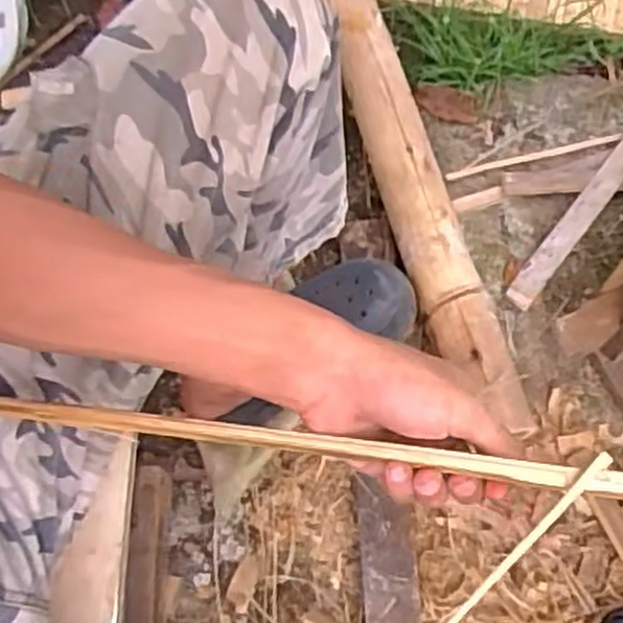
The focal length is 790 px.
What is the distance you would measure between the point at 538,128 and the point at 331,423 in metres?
0.67

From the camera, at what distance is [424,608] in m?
0.78

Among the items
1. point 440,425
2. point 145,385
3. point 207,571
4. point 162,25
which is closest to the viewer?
point 440,425

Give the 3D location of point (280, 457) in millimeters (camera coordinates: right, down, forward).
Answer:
(-33, 161, 866)

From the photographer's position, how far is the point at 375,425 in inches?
16.21

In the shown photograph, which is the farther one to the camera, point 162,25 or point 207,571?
point 207,571

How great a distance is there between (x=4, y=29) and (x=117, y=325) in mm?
749

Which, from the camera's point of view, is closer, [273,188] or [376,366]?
[376,366]

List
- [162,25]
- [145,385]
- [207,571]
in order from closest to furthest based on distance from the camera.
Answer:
1. [162,25]
2. [145,385]
3. [207,571]

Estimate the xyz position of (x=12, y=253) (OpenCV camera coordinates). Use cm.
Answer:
(-14.5, -2.8, 39.9)

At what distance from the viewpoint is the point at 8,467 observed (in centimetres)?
50.6

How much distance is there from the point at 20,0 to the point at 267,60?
2.114 feet

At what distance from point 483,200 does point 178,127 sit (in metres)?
0.53

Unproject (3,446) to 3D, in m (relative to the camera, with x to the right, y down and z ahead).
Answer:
(-0.191, 0.085, 0.506)

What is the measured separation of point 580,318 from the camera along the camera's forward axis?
2.601ft

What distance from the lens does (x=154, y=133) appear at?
484mm

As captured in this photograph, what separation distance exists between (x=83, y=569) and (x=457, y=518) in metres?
0.39

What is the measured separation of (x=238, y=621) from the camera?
0.83m

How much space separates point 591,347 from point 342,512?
1.053 ft

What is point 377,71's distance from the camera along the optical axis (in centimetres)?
93.2

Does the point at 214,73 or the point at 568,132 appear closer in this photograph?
the point at 214,73

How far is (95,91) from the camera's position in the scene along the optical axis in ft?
1.57

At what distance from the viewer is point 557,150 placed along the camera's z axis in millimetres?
956
